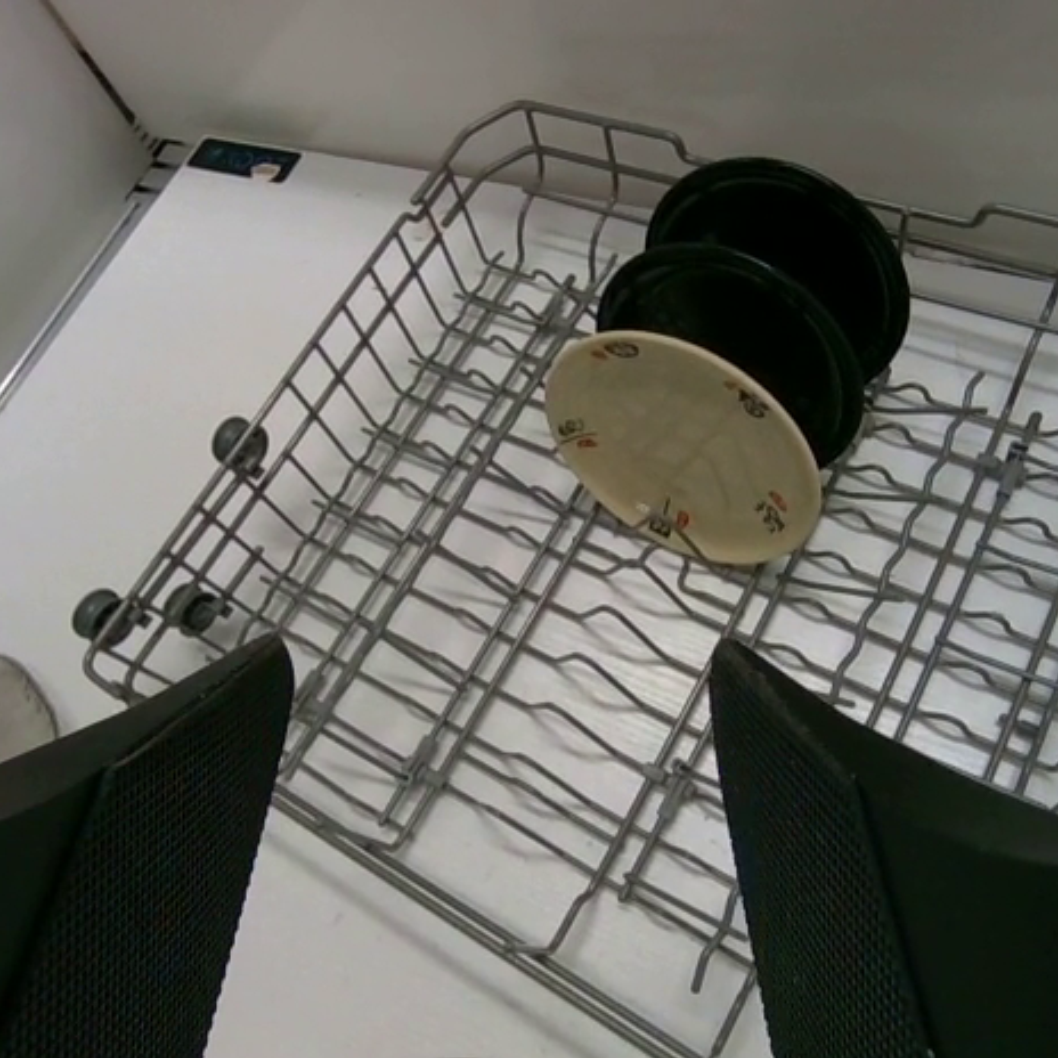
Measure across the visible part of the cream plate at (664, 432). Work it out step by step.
Physical size ~ 14.9 cm
Opposite edges: (551, 372), (815, 521)
Size in the image = sqrt((815 - 551)**2 + (521 - 372)**2) = 303 px
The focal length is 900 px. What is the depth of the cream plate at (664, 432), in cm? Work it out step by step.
Depth = focal length * physical size / size in the image = 900 * 14.9 / 303 = 44.3 cm
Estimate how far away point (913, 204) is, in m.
0.524
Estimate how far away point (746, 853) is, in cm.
12.6
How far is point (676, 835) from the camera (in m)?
0.443
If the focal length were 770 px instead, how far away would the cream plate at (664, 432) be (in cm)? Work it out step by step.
Depth = focal length * physical size / size in the image = 770 * 14.9 / 303 = 37.9 cm
